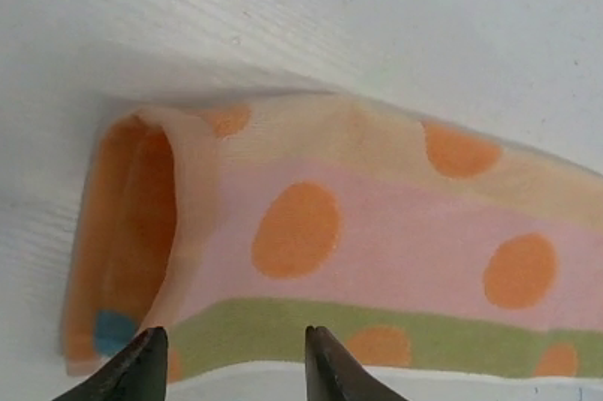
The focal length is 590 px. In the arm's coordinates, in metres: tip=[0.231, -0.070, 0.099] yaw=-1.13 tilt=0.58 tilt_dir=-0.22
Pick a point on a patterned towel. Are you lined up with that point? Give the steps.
Patterned towel: at (246, 223)
Spot straight below the gripper: (161, 221)
Error right in the picture ≈ 0.032 m
Error up in the picture ≈ -0.003 m
Picture right, in the arm's axes = (cos(yaw), sin(yaw)) = (cos(-1.13), sin(-1.13)) = (0.427, -0.904)
Picture up, in the arm's axes = (-sin(yaw), cos(yaw)) = (0.904, 0.427)
Move = error right × picture right + error up × picture up = 0.032 × (0.427, -0.904) + (-0.003) × (0.904, 0.427) = (0.011, -0.030) m
Target = tip + move = (0.231, -0.070) + (0.011, -0.030) = (0.242, -0.100) m
Distance to move = √(0.011² + (-0.030)²) = 0.032 m
Lined up (within 0.02 m)? 0.032 ≥ 0.02, so no
